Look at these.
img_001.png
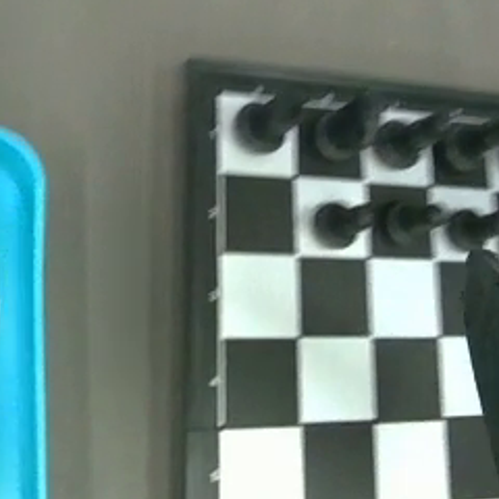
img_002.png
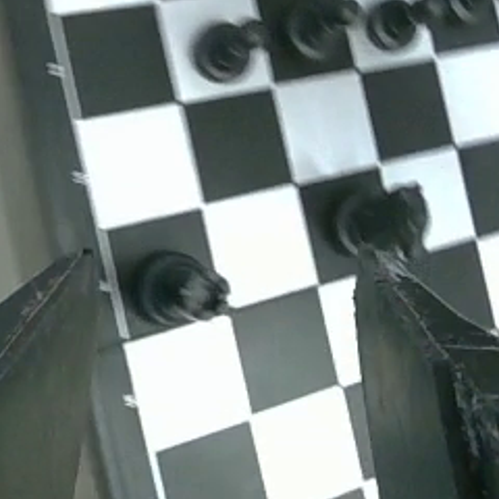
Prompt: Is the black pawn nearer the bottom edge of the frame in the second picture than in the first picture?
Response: yes

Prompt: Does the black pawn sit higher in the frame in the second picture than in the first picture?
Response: no

